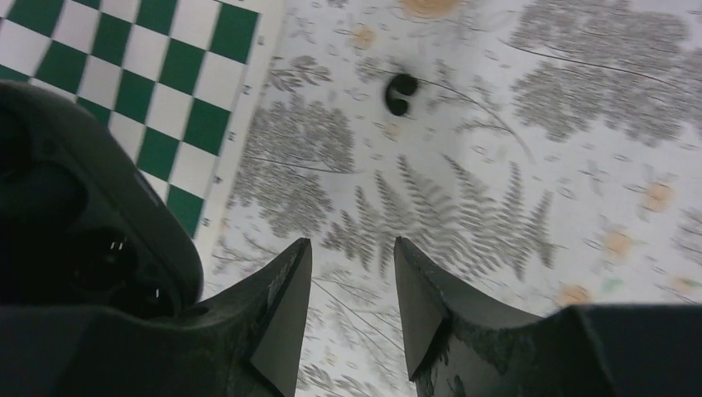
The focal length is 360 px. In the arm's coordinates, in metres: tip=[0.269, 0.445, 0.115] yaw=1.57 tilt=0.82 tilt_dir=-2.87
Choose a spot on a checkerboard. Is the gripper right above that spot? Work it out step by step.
Checkerboard: pixel (159, 62)
Going straight down, the gripper lands at: (397, 215)
Gap right in the picture ≈ -0.192 m
Gap up in the picture ≈ 0.119 m
Picture right, in the arm's axes = (cos(yaw), sin(yaw)) = (cos(1.57), sin(1.57)) = (0.001, 1.000)
Picture up, in the arm's axes = (-sin(yaw), cos(yaw)) = (-1.000, 0.001)
Move = gap right * picture right + gap up * picture up = -0.192 * (0.001, 1.000) + 0.119 * (-1.000, 0.001) = (-0.119, -0.192) m
Target = tip + move = (0.269, 0.445) + (-0.119, -0.192) = (0.150, 0.253) m
Length of the move = sqrt((-0.119)^2 + (-0.192)^2) = 0.226 m
Lined up (within 0.02 m)? 0.226 >= 0.02, so no
